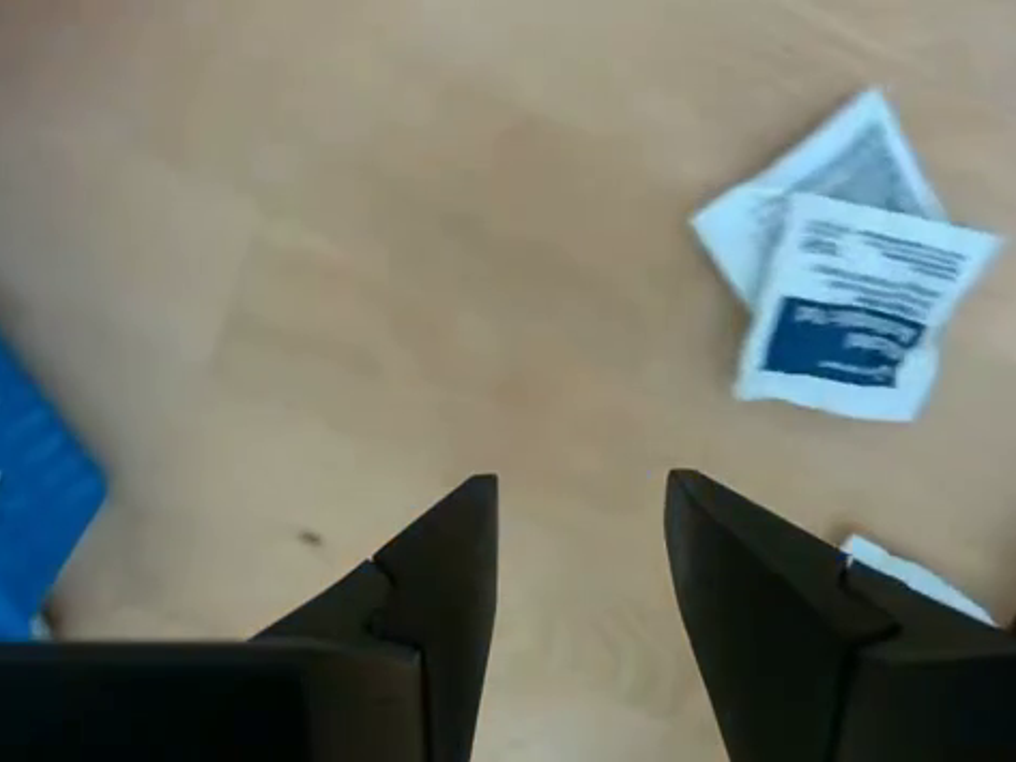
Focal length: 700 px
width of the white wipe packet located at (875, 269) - 4 cm
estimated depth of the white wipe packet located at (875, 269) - 16 cm
